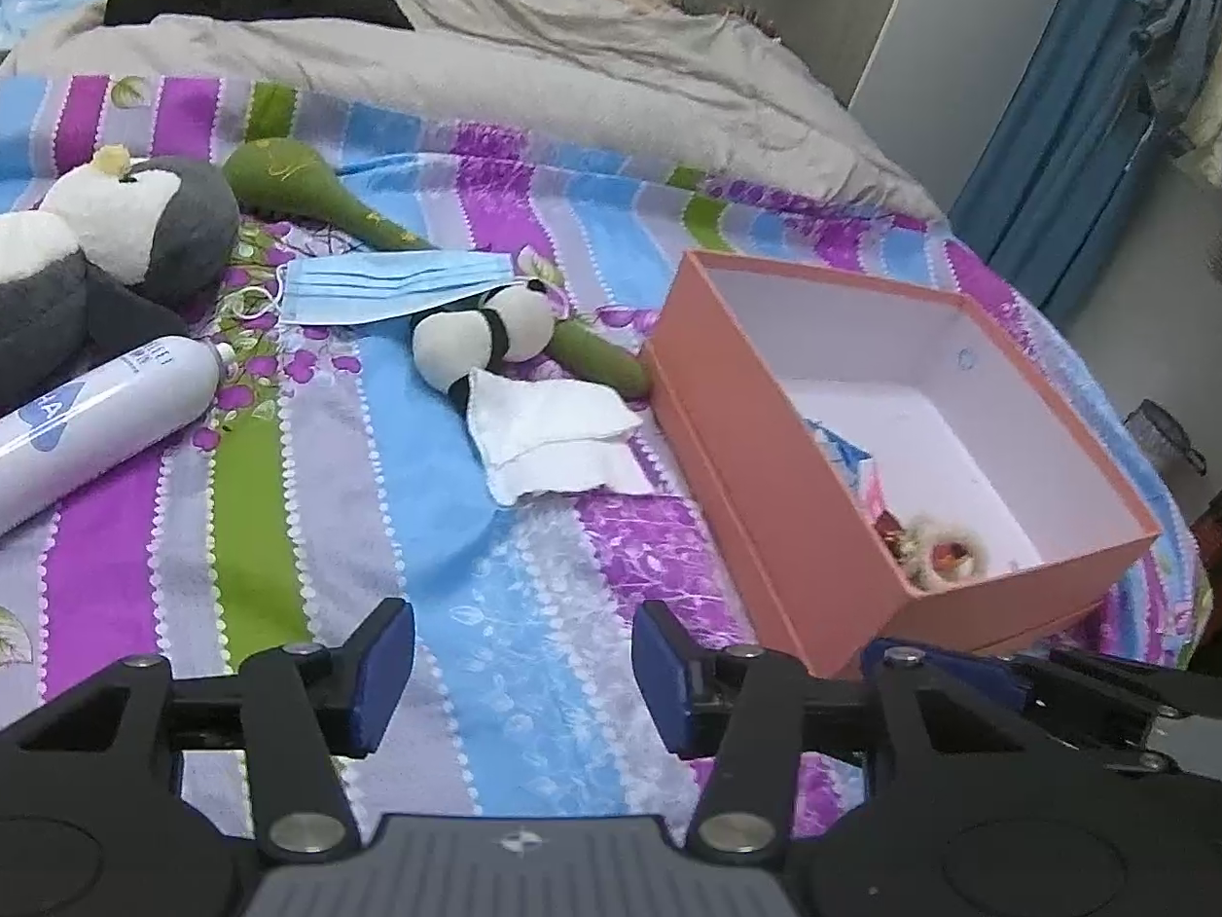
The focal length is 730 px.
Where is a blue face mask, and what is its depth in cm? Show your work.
Pixel: (340, 290)
Edges: (282, 292), (515, 280)
Apparent size = √((515 - 282)² + (292 - 280)²) = 233 px
Real size ≈ 18.3 cm
Distance = focal length · real size / apparent size = 730 · 18.3 / 233 = 57.3 cm
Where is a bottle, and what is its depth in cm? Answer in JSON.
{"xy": [10, 470], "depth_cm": 33.4}
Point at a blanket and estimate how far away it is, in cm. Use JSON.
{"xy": [329, 488], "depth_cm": 44.0}
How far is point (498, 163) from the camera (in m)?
0.705
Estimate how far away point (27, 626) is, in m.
0.311
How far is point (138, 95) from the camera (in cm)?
60.7
